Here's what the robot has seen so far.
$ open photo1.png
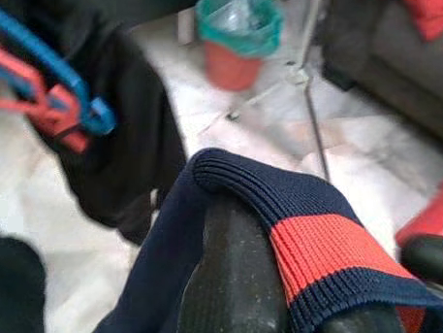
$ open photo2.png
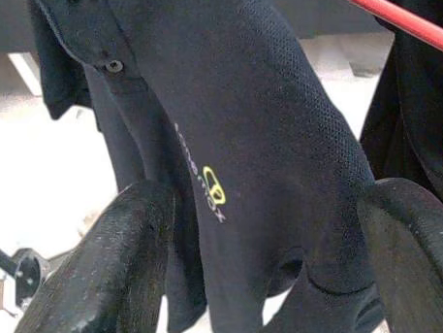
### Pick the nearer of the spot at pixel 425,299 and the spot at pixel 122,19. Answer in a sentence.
Of the spot at pixel 425,299 and the spot at pixel 122,19, the lower depth value goes to the spot at pixel 425,299.

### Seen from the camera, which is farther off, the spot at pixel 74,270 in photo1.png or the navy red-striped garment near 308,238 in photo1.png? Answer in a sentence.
Between the spot at pixel 74,270 in photo1.png and the navy red-striped garment near 308,238 in photo1.png, the greater distance from the camera belongs to the spot at pixel 74,270 in photo1.png.

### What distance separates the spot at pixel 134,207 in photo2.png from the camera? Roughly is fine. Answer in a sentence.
The depth at the spot at pixel 134,207 in photo2.png is 78 mm.

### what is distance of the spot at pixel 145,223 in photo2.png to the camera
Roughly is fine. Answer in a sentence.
The distance between the lens and the spot at pixel 145,223 in photo2.png is 76 mm.

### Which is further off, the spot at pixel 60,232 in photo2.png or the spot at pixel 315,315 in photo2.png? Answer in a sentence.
From the camera's viewpoint, the farther of the spot at pixel 60,232 in photo2.png and the spot at pixel 315,315 in photo2.png is the spot at pixel 60,232 in photo2.png.

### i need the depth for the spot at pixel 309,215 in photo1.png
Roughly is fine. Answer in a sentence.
The depth of the spot at pixel 309,215 in photo1.png is 69 mm.

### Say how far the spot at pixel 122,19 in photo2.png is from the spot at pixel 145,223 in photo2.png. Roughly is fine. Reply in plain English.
Straight-line distance, the spot at pixel 122,19 in photo2.png to the spot at pixel 145,223 in photo2.png: 134 mm.

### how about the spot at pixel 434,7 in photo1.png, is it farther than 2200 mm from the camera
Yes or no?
no

